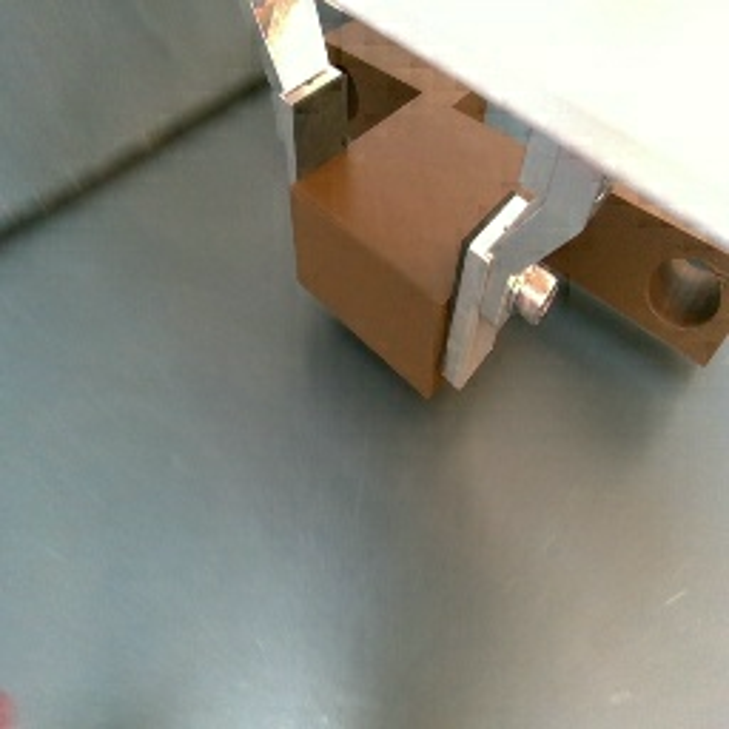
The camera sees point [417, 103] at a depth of 189 millimeters.
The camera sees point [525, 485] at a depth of 134 millimeters.
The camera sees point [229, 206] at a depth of 207 millimeters.
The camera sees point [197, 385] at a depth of 153 millimeters.
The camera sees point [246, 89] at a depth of 262 millimeters.
